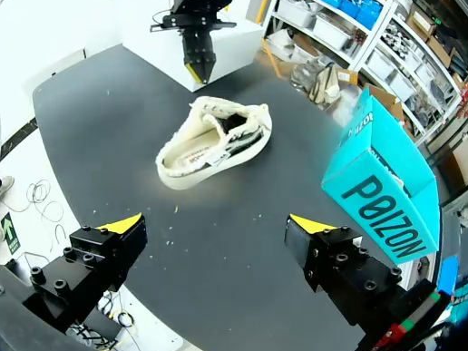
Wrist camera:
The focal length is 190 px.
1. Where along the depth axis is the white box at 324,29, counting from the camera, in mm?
It's roughly 1487 mm from the lens.
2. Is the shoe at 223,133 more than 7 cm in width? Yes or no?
Yes.
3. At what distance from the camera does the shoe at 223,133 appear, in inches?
Estimated at 11.9 in.
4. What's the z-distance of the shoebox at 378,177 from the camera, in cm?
Maybe 26.1 cm.
